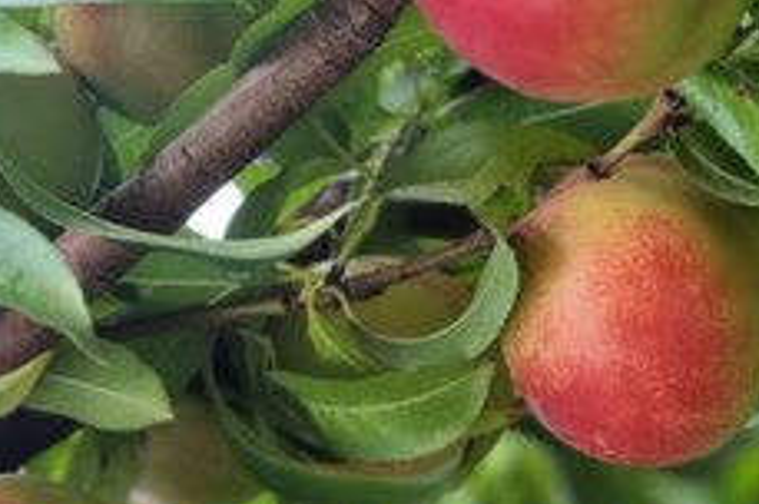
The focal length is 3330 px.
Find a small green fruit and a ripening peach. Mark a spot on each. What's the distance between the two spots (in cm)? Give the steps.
Small green fruit: pixel (160, 28), depth: about 73.9 cm
Ripening peach: pixel (641, 316), depth: about 68.3 cm
Gap in the image plane: about 12.3 cm
Depth gap = 73.9 - 68.3 = 5.6 cm
Straight-line distance = sqrt(gap in the image plane^2 + depth gap^2) = sqrt(12.3^2 + 5.6^2) = 13.5 cm
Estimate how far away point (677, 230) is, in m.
0.690
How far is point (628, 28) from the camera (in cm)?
60.1
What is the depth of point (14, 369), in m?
0.698
